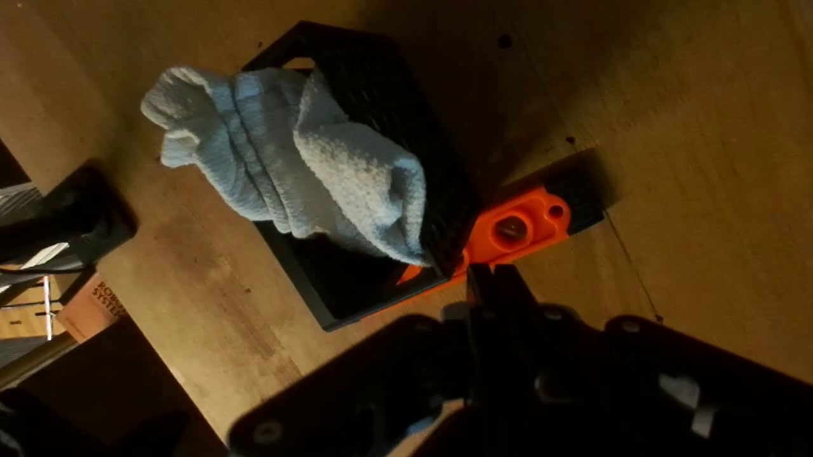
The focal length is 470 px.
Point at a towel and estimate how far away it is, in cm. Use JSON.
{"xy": [241, 122], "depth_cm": 21.2}
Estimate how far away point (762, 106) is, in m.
0.276
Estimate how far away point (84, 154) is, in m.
0.427
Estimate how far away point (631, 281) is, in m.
0.330
